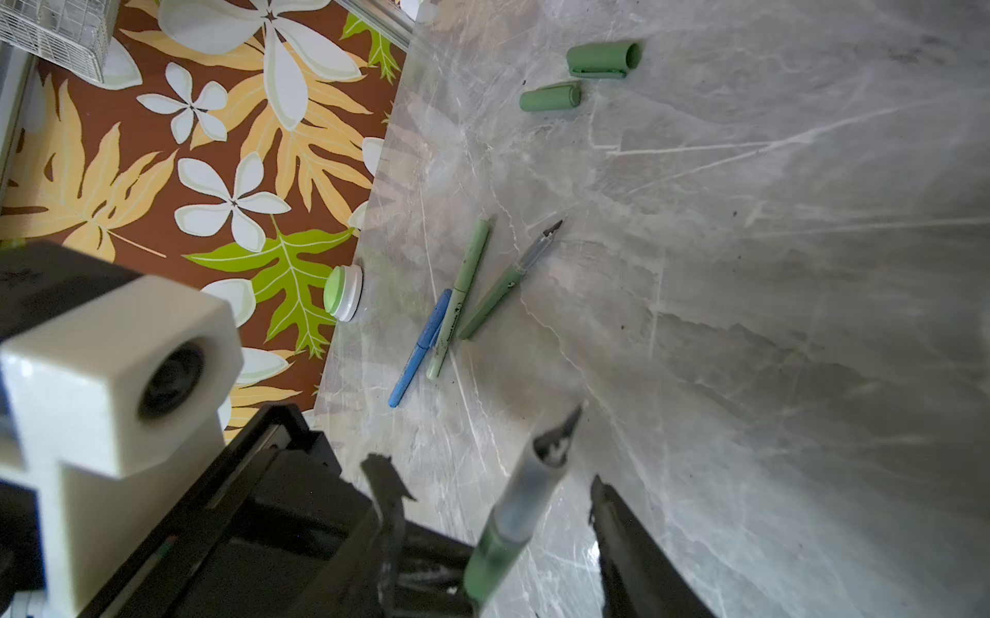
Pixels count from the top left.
Looking across the image horizontally, which side of the blue pen @ (421,348) are the gripper fingers on?
Answer:
Right
Would a straight-line move of 10 centimeters from the gripper's fingertips be too short to reach the pale green pen @ (460,294)?
Answer:
Yes
